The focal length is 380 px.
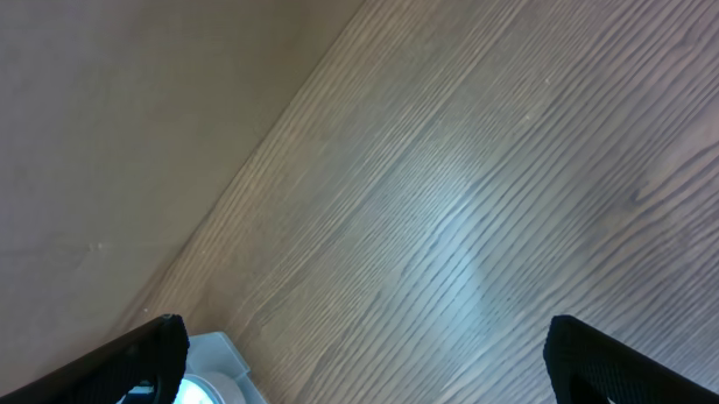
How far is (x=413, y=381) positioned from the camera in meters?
0.42

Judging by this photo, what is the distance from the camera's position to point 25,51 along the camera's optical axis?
260 mm

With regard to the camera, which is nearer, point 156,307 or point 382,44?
point 382,44

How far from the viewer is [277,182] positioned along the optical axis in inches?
19.84

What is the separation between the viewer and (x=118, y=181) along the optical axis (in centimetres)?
39.1

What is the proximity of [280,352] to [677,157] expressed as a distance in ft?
1.57

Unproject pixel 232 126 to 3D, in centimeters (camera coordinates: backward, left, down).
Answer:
(-46.2, 15.6, -9.3)

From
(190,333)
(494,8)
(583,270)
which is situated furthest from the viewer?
(190,333)

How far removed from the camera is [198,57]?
362mm

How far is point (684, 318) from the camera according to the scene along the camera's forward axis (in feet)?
1.09

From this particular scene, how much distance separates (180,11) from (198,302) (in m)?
0.38

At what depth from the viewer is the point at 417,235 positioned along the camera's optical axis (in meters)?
0.43

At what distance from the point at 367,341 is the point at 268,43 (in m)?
0.36

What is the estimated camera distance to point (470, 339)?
398 mm

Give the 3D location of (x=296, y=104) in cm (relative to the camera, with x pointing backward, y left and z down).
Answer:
(-50.4, 8.4, -13.1)

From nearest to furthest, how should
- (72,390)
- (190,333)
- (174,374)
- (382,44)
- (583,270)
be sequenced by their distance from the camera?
(72,390)
(174,374)
(583,270)
(382,44)
(190,333)

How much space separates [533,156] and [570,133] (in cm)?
4.1

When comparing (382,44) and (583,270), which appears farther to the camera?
(382,44)

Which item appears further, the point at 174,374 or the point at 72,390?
the point at 174,374

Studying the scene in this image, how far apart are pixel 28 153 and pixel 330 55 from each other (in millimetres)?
333

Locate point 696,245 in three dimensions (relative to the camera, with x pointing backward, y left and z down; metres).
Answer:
(-0.333, -0.300, 0.038)

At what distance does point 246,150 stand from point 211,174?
55mm

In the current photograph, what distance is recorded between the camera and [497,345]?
1.273ft
